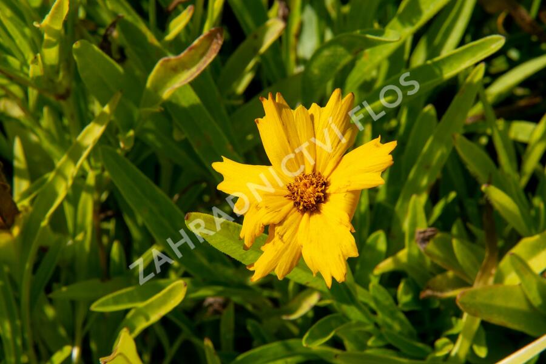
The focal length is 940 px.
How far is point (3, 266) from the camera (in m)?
0.281
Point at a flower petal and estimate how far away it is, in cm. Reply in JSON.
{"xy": [333, 131], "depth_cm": 22.8}
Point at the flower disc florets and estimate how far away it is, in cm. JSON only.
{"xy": [307, 191], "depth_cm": 23.2}
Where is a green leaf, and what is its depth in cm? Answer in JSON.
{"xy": [57, 197], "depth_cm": 27.9}
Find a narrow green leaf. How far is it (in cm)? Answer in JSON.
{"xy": [440, 142], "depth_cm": 28.5}
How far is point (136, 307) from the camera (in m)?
0.271
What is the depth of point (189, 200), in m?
0.312
